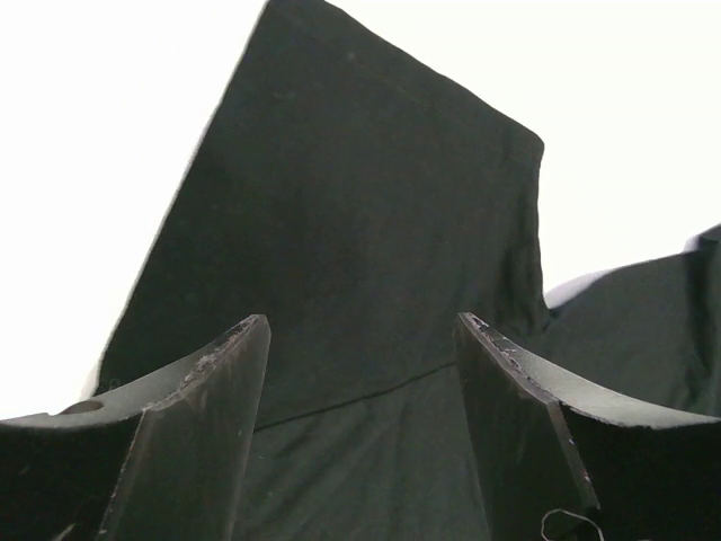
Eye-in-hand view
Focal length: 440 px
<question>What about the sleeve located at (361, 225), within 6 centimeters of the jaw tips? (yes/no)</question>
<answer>No.</answer>
